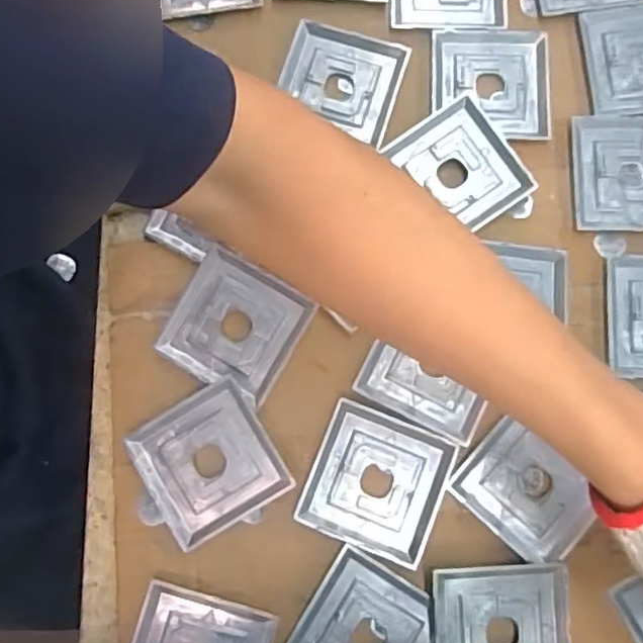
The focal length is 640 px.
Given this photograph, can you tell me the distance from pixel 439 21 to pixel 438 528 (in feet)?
1.275

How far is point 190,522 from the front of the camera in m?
0.441

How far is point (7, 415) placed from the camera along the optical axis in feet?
1.577

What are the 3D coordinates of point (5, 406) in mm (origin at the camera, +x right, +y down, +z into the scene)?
(-238, 64, 481)

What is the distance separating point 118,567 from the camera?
0.439m

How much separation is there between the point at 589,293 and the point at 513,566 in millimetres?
203

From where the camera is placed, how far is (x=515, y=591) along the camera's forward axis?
0.424 metres

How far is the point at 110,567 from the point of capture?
0.439 meters

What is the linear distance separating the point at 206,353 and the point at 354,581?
0.189 m

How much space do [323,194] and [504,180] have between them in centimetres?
26.4

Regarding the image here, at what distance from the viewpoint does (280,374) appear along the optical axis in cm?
46.2

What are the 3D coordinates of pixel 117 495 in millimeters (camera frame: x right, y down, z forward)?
(-143, 122, 449)

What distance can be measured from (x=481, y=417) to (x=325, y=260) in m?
0.229

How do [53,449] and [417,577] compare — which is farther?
[53,449]

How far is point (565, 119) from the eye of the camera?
1.622ft

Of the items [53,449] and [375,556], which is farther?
[53,449]

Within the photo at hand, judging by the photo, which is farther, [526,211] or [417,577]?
[526,211]

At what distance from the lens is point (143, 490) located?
1.474 ft

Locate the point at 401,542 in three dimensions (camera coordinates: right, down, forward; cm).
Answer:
(5.5, 15.1, 43.8)

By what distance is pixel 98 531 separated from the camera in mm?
445

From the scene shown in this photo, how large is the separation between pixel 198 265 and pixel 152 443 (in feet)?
0.440
